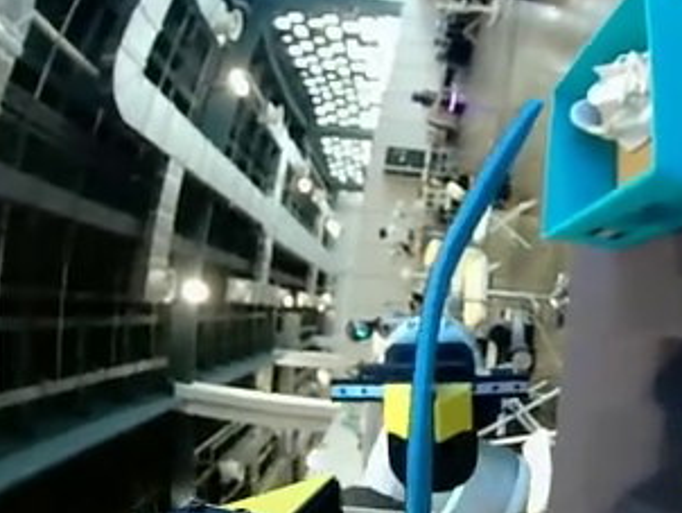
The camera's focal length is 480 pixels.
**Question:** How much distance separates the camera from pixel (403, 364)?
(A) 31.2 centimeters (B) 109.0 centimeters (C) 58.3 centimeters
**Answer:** A

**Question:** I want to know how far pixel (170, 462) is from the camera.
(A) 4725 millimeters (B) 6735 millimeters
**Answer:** B

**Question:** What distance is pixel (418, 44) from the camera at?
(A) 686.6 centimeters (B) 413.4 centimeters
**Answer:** A

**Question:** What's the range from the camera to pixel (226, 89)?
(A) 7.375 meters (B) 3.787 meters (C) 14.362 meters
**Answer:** A

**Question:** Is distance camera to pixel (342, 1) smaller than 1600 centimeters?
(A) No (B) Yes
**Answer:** B

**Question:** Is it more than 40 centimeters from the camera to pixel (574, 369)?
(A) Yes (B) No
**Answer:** A

